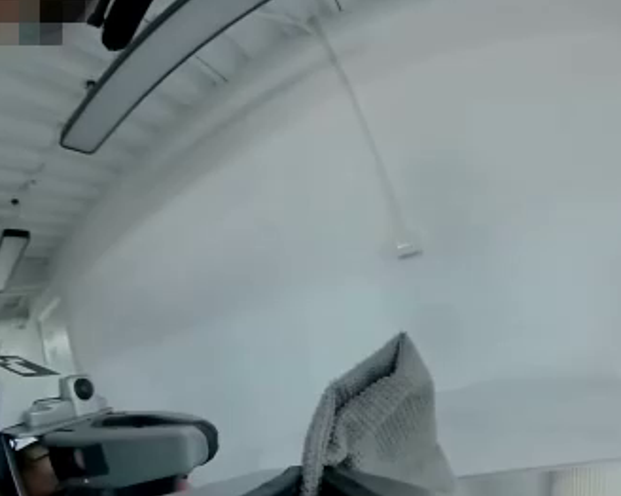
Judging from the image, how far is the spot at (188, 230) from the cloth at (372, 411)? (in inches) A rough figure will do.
Somewhere around 66 in.
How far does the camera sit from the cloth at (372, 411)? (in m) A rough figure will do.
That's 0.10 m.
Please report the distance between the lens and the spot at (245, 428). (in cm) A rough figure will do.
Somewhere near 129 cm.
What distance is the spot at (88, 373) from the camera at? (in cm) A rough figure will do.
Maybe 211 cm.
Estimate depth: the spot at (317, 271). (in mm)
1230 mm.
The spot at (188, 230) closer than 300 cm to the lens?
Yes.
